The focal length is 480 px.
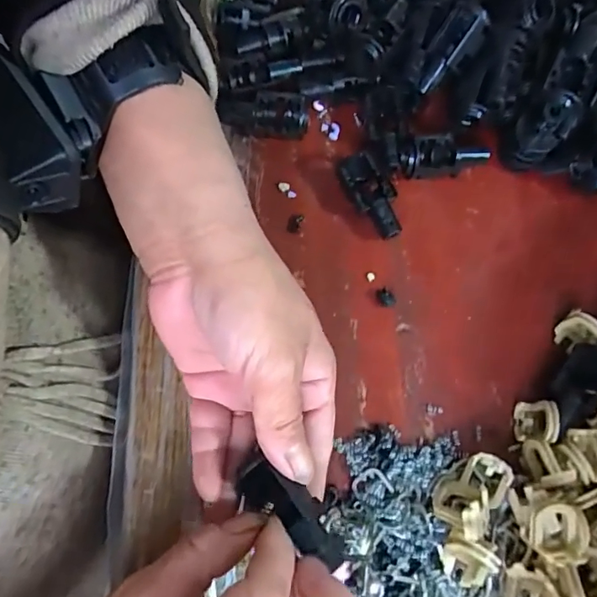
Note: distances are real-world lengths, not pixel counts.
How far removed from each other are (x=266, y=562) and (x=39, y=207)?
0.157m

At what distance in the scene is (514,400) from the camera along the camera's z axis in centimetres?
26.7

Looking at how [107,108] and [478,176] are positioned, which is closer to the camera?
[107,108]

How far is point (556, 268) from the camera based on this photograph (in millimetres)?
293

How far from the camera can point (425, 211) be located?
30.0 cm

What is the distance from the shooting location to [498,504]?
0.775ft

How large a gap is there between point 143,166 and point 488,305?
8.08 inches

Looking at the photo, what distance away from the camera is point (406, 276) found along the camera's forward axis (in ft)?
0.945

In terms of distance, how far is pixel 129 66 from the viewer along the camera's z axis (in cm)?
18.2

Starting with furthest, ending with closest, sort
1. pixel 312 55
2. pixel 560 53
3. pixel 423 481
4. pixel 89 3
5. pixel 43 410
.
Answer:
pixel 312 55
pixel 560 53
pixel 423 481
pixel 43 410
pixel 89 3

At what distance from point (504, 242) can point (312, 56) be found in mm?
173

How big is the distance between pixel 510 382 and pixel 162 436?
18.9 cm

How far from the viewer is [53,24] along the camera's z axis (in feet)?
0.578

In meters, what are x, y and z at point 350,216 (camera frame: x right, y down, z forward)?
(0.032, -0.051, 0.297)

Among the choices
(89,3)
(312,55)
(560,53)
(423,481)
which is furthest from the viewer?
(312,55)

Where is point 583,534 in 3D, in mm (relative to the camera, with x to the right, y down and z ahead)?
(131, 108, 222)

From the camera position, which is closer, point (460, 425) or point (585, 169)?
point (460, 425)

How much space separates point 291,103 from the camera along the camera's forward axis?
30.1 cm

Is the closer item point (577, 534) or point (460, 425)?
point (577, 534)

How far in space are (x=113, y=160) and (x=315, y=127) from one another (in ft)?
0.531

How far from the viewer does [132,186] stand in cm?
18.9

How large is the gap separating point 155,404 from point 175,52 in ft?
0.533

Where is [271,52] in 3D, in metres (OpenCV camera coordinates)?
(-0.018, -0.160, 0.313)
